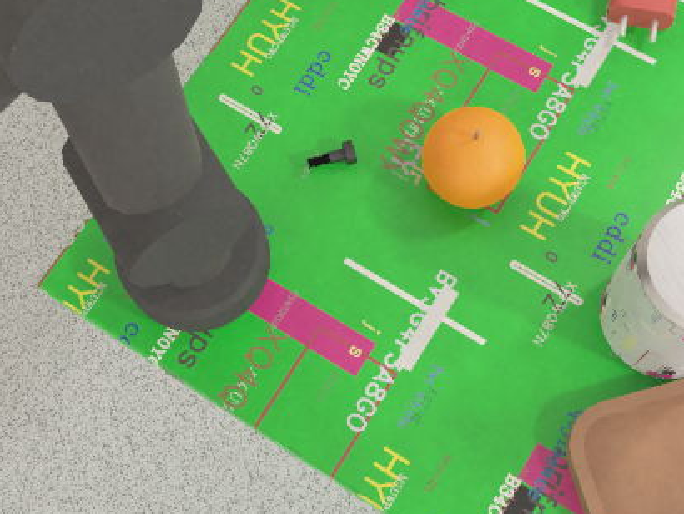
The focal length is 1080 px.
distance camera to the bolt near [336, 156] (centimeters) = 66.3
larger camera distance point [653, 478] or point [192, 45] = point [192, 45]
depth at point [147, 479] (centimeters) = 135.0
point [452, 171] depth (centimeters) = 61.7
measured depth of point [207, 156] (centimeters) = 52.4
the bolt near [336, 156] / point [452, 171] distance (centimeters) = 8.2
